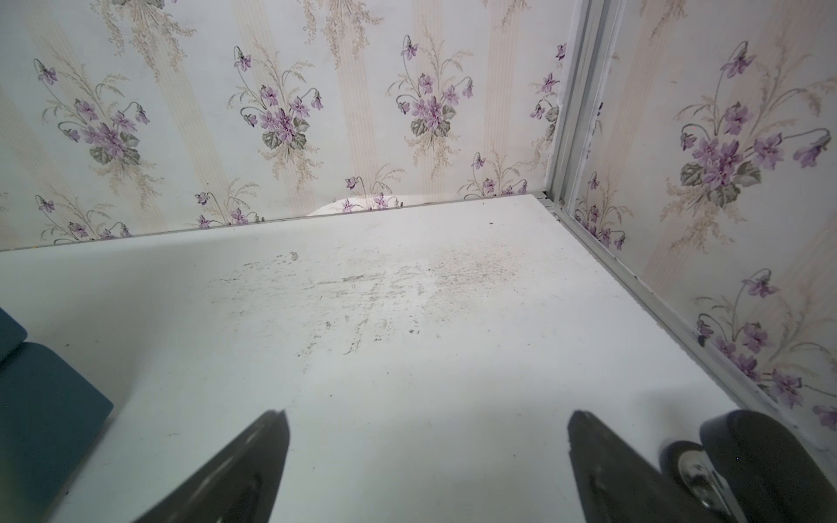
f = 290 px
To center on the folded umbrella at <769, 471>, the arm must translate right.
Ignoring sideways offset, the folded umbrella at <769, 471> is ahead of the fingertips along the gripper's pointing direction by 0.5 inches.
